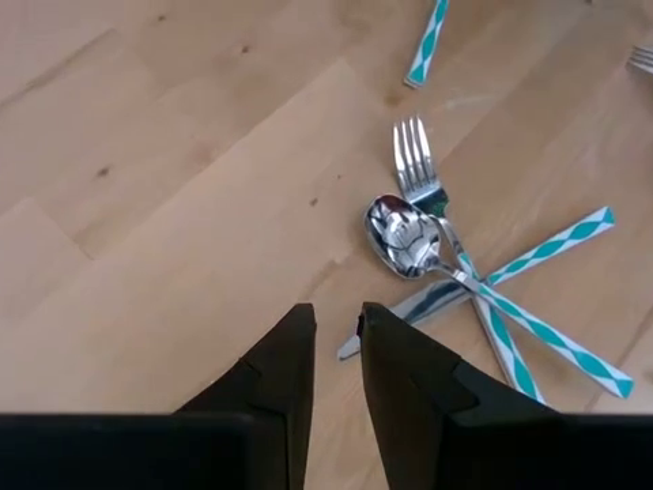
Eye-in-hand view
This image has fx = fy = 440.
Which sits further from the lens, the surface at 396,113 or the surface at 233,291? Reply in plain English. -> I'd go with the surface at 396,113.
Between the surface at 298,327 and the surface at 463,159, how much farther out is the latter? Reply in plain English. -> The surface at 463,159 is 212 millimetres farther back.
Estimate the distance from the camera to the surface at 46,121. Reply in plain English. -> Roughly 222 millimetres from the viewpoint.
